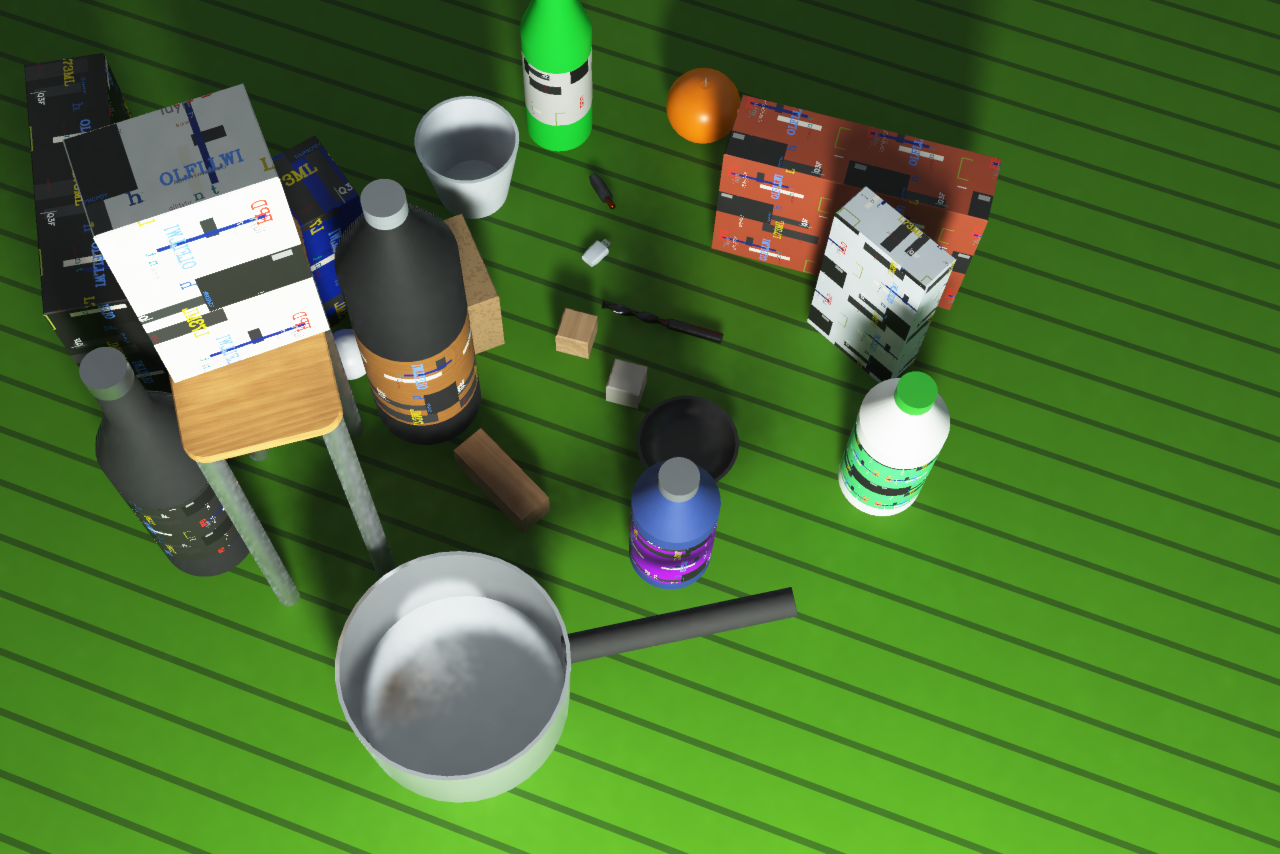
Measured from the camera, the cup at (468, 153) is 1.42 metres away.
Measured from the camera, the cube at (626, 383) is 1.31 metres away.
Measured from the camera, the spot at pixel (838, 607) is 1.27 metres away.
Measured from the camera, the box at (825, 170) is 1.26 metres away.
